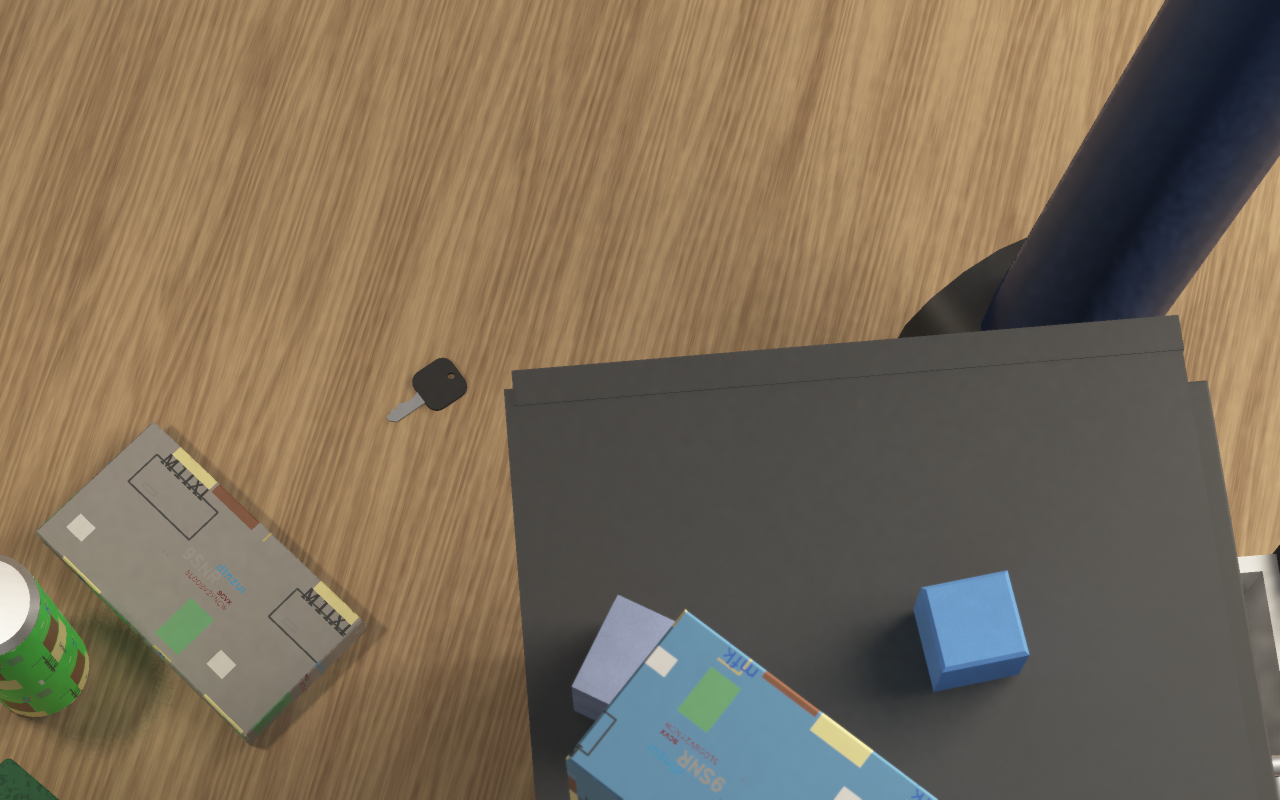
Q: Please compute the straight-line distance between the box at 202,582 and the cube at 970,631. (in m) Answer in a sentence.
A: I'd say 0.58 m.
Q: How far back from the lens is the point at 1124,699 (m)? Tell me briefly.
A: Maybe 1.00 m.
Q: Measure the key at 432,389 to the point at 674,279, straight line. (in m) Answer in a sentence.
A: They're about 0.15 m apart.
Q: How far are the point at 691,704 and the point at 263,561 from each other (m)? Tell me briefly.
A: Straight line: 0.75 m.
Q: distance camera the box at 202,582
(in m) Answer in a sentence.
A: It's roughly 1.44 m from the lens.
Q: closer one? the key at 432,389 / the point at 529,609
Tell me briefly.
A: Closer: the point at 529,609
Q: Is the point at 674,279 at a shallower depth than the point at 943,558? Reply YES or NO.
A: NO
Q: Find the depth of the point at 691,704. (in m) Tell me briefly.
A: Around 0.72 m.
